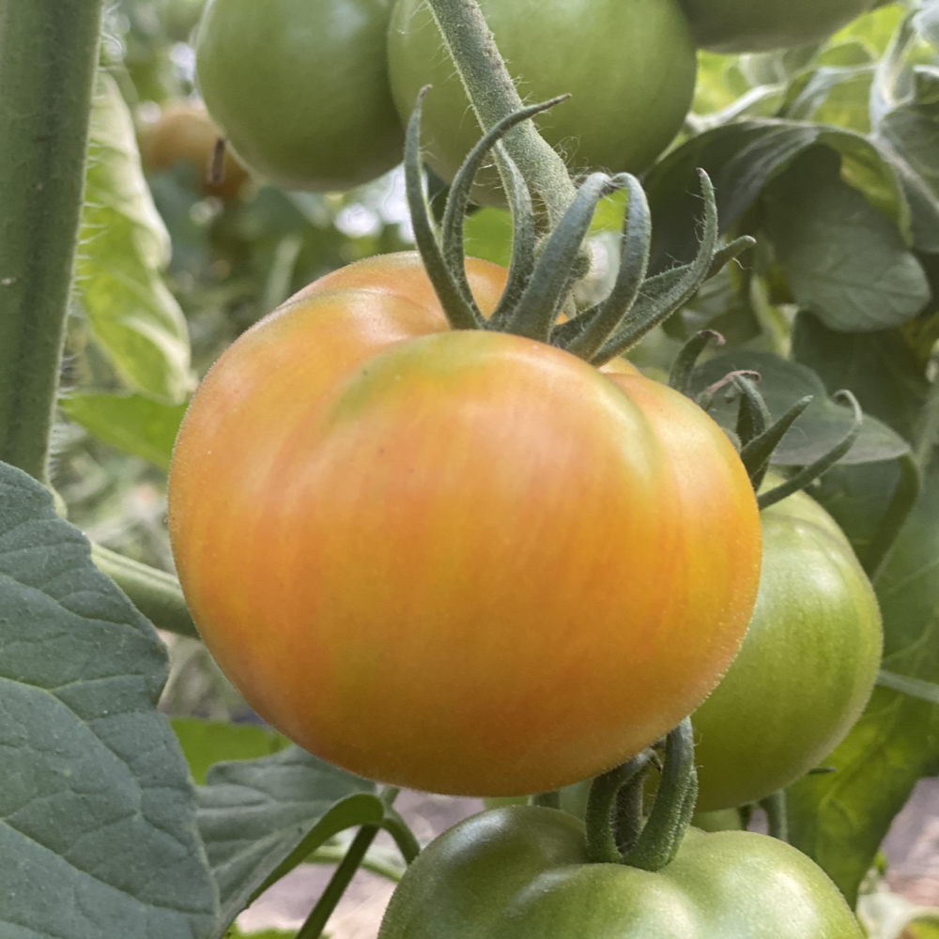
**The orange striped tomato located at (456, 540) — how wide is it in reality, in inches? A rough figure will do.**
approx. 3 inches

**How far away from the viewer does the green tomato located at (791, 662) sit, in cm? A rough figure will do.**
approx. 27 centimetres

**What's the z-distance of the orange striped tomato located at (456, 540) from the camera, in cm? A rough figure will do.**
approx. 19 centimetres

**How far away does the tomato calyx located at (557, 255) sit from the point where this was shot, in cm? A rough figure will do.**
approx. 20 centimetres

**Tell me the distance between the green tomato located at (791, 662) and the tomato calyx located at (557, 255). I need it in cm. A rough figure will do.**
approx. 10 centimetres

